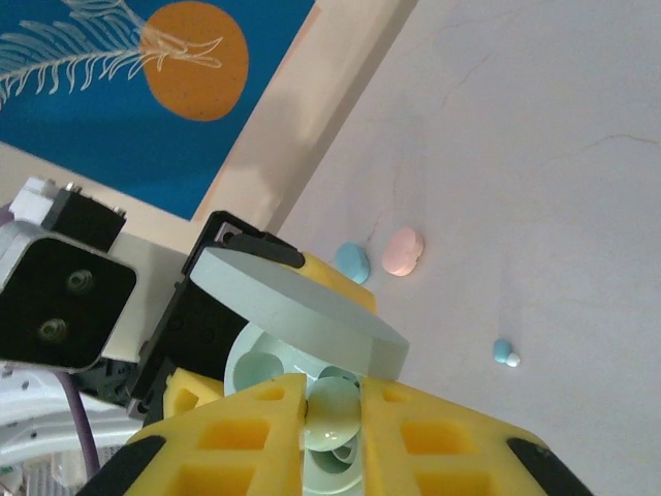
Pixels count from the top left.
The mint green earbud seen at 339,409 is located 4 mm from the end effector's fingertips.
